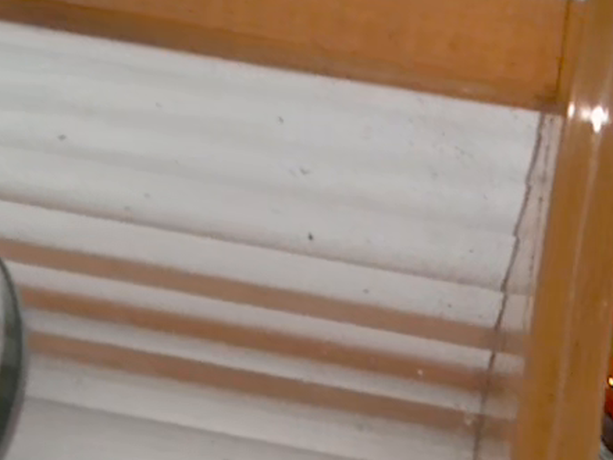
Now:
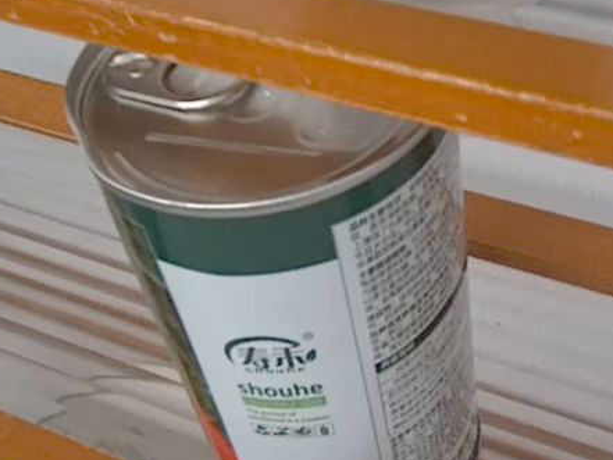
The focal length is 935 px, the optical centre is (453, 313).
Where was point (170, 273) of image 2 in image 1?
out of view
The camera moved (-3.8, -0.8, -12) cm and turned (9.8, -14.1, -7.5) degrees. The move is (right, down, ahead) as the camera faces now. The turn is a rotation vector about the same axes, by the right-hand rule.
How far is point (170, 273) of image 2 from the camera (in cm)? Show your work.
In image 1: out of view, so can't triangulate
Estimated depth: about 18.0 cm
